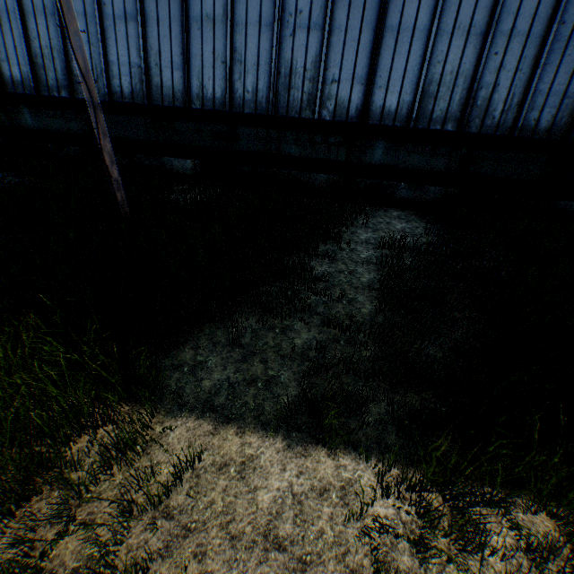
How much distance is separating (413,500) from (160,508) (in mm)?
2261

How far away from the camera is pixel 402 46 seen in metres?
8.07

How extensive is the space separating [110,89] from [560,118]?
13993 millimetres

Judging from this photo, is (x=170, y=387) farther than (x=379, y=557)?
Yes

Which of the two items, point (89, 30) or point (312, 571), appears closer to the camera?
point (312, 571)

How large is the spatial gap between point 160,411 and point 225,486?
44.7 inches

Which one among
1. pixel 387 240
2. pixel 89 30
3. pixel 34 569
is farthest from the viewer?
pixel 89 30

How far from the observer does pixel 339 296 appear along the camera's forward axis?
510 centimetres

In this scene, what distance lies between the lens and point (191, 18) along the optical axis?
343 inches

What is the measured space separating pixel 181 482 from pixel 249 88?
1037 centimetres

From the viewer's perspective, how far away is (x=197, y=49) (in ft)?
29.5

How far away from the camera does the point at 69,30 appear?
4715 millimetres

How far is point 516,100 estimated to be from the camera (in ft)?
26.5

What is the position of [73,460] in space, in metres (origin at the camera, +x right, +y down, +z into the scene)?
(-2.09, 1.70, 2.81)

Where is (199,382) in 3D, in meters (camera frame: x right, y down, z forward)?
(-1.10, 1.20, 3.61)

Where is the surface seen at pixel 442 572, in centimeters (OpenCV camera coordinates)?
(125, 230, 231)

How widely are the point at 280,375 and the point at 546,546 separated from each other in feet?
9.43

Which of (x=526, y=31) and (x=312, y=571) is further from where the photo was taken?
(x=526, y=31)

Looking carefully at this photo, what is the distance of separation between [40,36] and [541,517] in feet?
54.2

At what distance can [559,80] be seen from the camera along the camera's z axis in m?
7.75

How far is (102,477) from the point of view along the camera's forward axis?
2.71 m

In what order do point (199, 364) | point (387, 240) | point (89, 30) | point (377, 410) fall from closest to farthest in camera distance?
1. point (377, 410)
2. point (199, 364)
3. point (387, 240)
4. point (89, 30)

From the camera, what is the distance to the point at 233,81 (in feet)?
29.9
